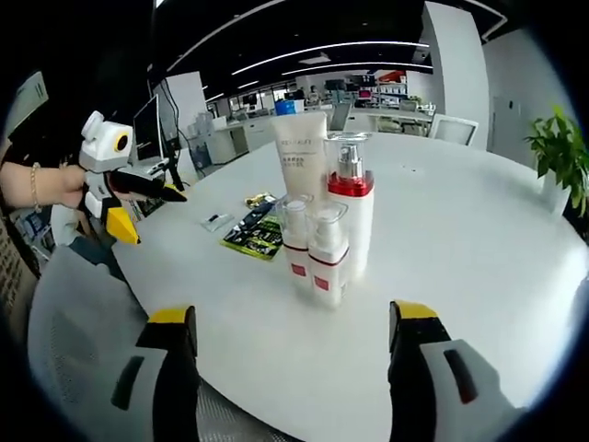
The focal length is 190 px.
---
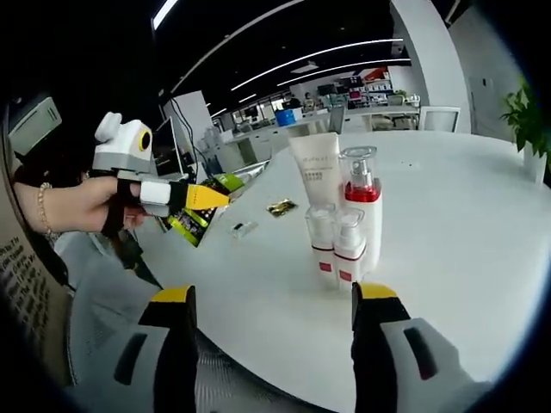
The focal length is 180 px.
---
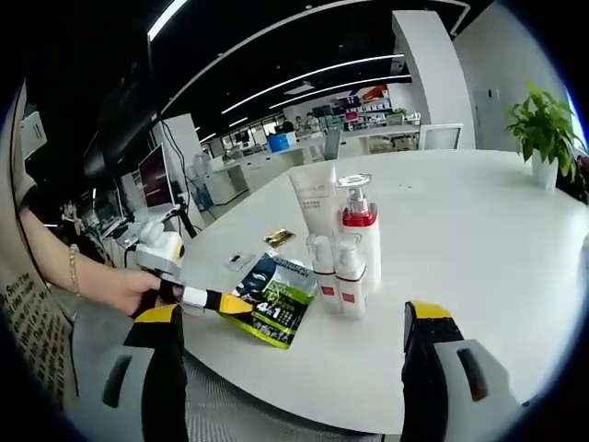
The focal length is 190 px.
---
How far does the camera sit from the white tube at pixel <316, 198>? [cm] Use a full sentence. The white tube at pixel <316, 198> is at a depth of 22.6 centimeters.
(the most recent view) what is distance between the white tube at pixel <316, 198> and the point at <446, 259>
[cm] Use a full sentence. A string stretched from the white tube at pixel <316, 198> to the point at <446, 259> would measure 23.8 centimeters.
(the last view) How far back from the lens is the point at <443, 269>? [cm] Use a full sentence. The point at <443, 269> lies at roughly 22.5 centimeters from the camera.
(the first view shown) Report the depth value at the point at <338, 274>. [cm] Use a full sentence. Along the camera's viewing axis, the point at <338, 274> is 15.7 centimeters out.
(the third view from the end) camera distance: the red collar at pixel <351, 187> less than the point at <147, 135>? Yes
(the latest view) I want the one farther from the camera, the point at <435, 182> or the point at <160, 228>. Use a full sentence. Looking at the point at <435, 182> and the point at <160, 228>, the one further back is the point at <435, 182>.
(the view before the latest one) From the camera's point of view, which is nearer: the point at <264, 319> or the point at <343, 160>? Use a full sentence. Comparing the point at <264, 319> with the point at <343, 160>, the nearer to the camera is the point at <343, 160>.
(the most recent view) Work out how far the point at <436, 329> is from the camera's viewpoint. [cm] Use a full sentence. Looking through the camera, the point at <436, 329> is about 6.0 centimeters away.
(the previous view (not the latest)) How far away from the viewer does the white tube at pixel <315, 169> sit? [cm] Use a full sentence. The distance from the camera to the white tube at pixel <315, 169> is 19.9 centimeters.
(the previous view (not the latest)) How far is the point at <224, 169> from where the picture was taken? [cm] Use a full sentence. The point at <224, 169> sits 392.6 centimeters from the camera.
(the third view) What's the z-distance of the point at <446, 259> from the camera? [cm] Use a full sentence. The camera is separated from the point at <446, 259> by 23.9 centimeters.
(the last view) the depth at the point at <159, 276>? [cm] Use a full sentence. From where the picture was taken, the point at <159, 276> is about 20.5 centimeters away.
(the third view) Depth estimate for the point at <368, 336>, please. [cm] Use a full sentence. The distance between the lens and the point at <368, 336> is 18.9 centimeters.
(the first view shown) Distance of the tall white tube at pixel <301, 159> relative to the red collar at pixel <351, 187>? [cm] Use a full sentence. The direct distance between the red collar at pixel <351, 187> and the tall white tube at pixel <301, 159> works out to 5.6 centimeters.
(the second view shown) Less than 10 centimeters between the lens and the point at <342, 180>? No
